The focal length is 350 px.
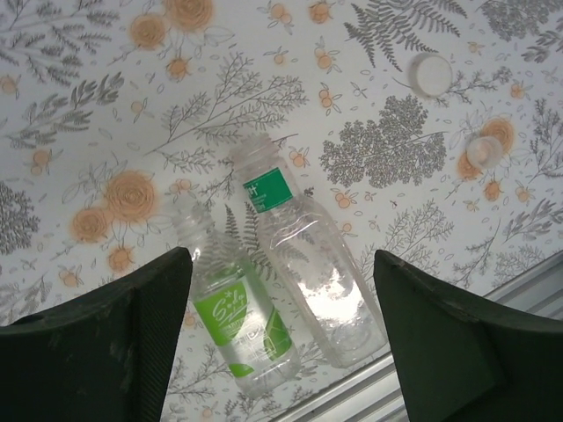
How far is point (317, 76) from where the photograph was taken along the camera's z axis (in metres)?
0.32

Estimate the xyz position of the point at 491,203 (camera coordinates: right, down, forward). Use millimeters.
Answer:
(226, -9, 362)

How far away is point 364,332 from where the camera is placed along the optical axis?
29.5 centimetres

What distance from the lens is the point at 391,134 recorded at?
0.34m

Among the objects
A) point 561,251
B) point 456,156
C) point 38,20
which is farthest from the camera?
point 561,251

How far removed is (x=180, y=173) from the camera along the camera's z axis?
307 millimetres

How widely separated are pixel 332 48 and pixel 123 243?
0.26 metres

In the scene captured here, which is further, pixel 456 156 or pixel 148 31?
pixel 456 156

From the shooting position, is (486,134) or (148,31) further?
(486,134)

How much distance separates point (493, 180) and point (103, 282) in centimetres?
39.8

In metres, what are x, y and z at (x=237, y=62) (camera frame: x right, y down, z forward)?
(-0.037, -0.133, 0.307)

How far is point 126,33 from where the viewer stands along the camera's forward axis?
29.0cm

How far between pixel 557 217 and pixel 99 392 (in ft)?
1.51

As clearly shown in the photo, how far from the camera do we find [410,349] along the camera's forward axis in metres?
0.11

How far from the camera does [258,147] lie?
28.3cm

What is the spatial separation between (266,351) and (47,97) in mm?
275

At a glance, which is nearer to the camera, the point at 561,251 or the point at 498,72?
the point at 498,72

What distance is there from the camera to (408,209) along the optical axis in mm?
346

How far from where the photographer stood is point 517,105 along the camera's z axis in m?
0.36

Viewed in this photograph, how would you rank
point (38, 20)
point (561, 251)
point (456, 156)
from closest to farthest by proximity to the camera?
point (38, 20) < point (456, 156) < point (561, 251)

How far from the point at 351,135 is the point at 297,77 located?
0.07 m

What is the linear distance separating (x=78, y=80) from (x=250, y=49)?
14.8 centimetres

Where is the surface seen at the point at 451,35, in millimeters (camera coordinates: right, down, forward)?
(172, -175, 339)
